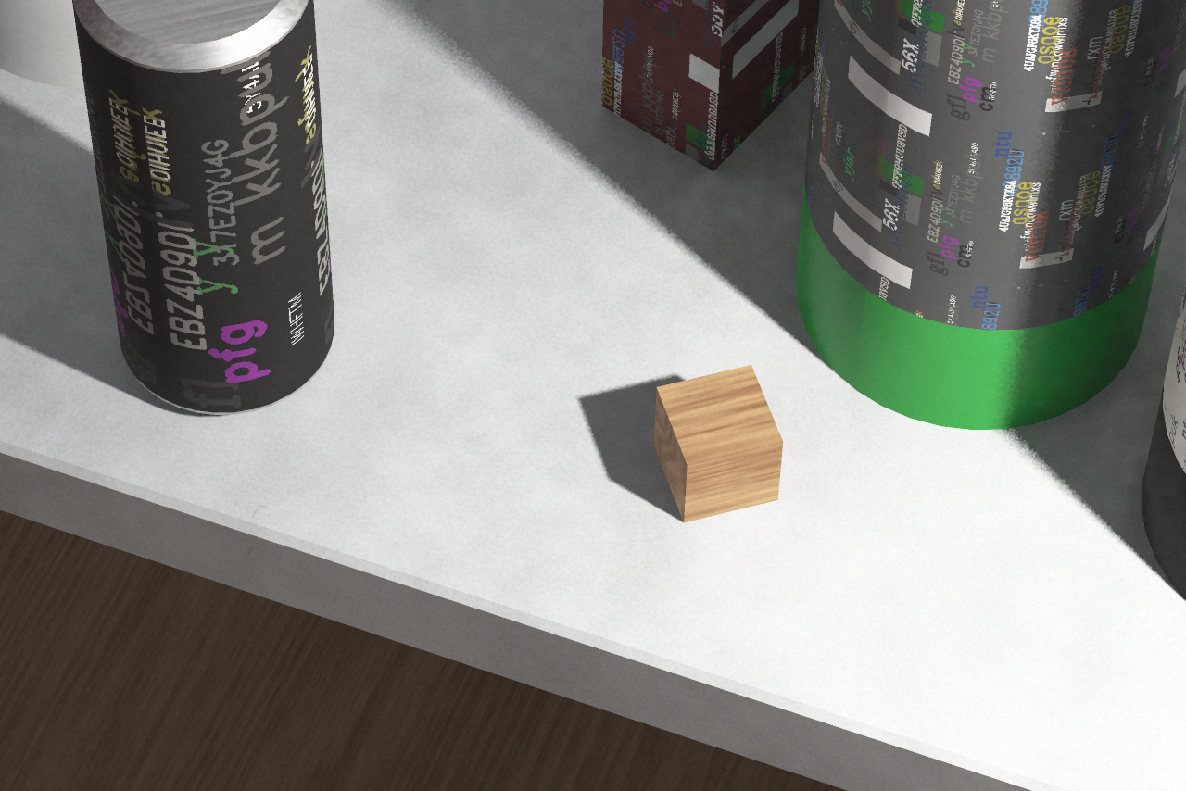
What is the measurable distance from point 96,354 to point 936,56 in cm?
23.6

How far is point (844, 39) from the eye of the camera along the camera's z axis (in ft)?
2.850

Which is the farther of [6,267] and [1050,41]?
[6,267]

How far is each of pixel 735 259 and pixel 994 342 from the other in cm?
8.6

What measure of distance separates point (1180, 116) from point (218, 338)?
231mm

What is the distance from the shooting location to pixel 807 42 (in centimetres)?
99.9

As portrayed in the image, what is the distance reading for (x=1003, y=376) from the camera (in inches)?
36.53

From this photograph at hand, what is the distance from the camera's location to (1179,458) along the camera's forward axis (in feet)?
2.917

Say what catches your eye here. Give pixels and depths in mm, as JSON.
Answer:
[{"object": "can", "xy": [211, 194], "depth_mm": 873}]

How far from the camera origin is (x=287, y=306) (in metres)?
0.916

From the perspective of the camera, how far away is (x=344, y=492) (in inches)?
36.66

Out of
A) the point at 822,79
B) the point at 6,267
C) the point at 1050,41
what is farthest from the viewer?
the point at 6,267

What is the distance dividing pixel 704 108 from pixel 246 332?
138mm

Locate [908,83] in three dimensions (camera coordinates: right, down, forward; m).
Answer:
(0.070, -0.069, 0.856)

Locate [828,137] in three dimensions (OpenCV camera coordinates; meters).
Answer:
(0.055, -0.060, 0.900)

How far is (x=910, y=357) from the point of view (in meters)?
0.928

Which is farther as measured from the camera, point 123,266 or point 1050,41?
point 123,266

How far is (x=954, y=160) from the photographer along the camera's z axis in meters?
0.867
